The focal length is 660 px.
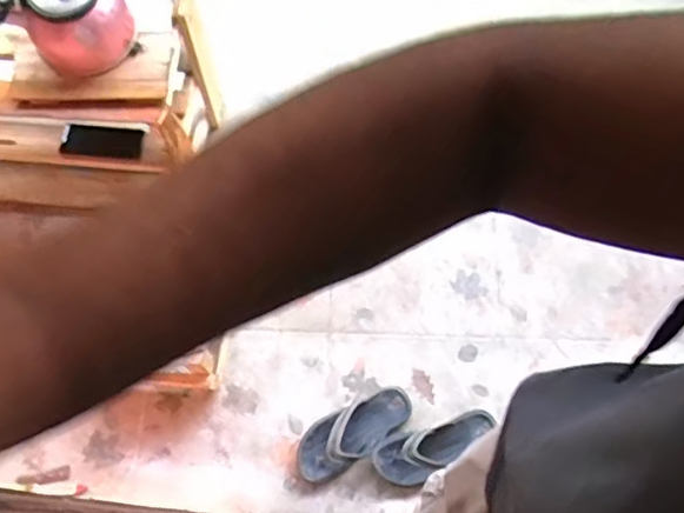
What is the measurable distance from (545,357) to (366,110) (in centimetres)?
134.4

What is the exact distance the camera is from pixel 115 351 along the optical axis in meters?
0.23

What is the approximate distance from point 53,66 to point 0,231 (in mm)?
532

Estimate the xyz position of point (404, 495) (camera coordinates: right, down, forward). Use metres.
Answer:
(0.129, 0.493, 1.357)

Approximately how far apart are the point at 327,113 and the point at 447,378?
127.9 centimetres

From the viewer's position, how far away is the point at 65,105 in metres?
1.29

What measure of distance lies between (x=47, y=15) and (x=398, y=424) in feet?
3.44

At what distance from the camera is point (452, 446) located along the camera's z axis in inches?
53.72

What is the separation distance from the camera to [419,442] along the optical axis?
4.416ft

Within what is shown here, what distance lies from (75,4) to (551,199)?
1.17 m

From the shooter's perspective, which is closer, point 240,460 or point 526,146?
point 526,146

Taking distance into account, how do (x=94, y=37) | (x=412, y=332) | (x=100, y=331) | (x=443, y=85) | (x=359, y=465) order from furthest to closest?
(x=412, y=332) > (x=359, y=465) > (x=94, y=37) > (x=443, y=85) > (x=100, y=331)

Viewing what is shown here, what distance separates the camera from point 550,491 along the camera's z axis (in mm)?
473

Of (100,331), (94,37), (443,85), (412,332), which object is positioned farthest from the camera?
(412,332)

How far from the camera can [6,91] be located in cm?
128.6

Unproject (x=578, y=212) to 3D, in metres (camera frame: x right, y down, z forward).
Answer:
(0.097, -0.018, 0.269)

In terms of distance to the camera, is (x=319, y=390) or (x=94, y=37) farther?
(x=319, y=390)

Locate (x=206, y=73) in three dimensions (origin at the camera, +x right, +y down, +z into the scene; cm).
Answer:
(-33.0, -44.6, 161.5)

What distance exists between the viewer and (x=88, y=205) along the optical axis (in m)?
1.57

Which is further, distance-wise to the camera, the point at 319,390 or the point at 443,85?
the point at 319,390

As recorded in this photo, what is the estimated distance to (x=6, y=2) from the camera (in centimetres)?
118.7

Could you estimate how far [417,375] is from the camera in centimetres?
146.8

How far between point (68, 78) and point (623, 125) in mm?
1207
